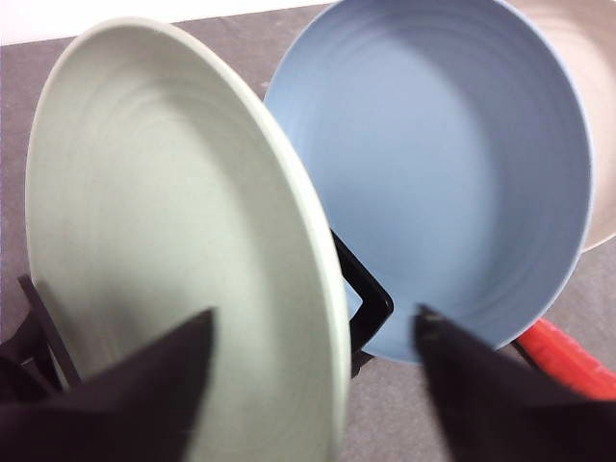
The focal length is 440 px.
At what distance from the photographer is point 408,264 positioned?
0.26 m

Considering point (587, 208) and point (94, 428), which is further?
point (587, 208)

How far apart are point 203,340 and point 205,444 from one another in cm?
8.3

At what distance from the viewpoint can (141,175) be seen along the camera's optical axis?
0.19 meters

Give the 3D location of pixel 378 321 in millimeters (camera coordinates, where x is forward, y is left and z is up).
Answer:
(239, -35, -49)

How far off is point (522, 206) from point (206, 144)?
0.14 metres

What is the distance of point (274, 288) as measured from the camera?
0.489ft

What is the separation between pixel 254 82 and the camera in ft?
1.57

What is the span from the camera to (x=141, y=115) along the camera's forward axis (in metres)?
0.18

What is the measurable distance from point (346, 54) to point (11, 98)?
1.013 ft

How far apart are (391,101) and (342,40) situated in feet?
0.16

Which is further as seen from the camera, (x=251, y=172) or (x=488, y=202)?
(x=488, y=202)

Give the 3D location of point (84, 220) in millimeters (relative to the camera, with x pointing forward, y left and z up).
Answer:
(222, 117, 5)

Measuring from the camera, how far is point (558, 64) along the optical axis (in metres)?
0.17

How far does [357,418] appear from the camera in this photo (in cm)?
27.4

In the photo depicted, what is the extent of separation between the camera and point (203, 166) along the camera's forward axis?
170 millimetres

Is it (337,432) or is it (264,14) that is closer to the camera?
(337,432)
